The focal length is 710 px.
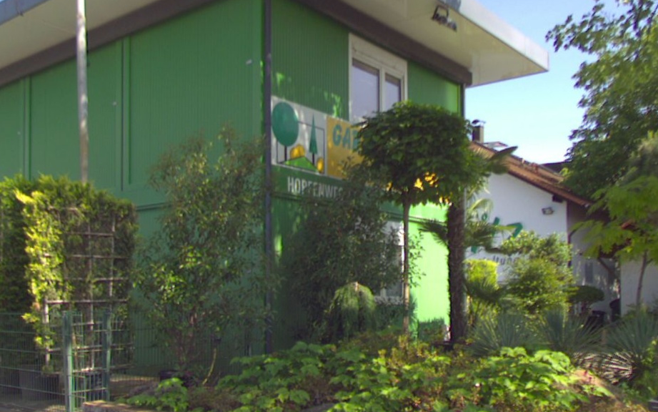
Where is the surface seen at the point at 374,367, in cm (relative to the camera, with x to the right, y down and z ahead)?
(39, 135, 613)

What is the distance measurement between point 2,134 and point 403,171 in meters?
8.33

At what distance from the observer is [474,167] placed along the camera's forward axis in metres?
10.3

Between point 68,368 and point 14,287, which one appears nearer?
point 68,368

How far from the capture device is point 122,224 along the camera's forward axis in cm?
805

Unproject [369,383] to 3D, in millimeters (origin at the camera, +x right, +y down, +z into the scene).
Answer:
(339, 1470, 6026)

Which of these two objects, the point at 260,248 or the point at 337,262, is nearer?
the point at 260,248

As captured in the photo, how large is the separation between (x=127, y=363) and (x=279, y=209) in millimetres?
3055

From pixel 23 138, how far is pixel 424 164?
7816 mm

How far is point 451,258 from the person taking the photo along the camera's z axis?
11.3 meters

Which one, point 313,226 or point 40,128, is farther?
point 40,128

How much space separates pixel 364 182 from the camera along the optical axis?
31.7ft

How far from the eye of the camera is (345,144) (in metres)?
11.3

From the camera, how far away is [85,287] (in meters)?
7.60

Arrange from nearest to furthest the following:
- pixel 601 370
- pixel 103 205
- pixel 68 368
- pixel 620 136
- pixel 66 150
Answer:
1. pixel 601 370
2. pixel 68 368
3. pixel 103 205
4. pixel 66 150
5. pixel 620 136

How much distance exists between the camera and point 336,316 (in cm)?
918

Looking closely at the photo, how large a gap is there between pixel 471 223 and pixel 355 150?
213cm

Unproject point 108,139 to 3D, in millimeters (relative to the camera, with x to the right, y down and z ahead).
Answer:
(-3657, -1067, 11670)

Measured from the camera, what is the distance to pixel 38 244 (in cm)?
717

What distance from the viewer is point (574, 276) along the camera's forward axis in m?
14.7

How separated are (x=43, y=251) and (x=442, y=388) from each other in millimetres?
4357

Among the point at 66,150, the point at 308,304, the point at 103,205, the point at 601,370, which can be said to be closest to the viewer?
the point at 601,370

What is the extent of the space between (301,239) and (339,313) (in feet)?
3.53
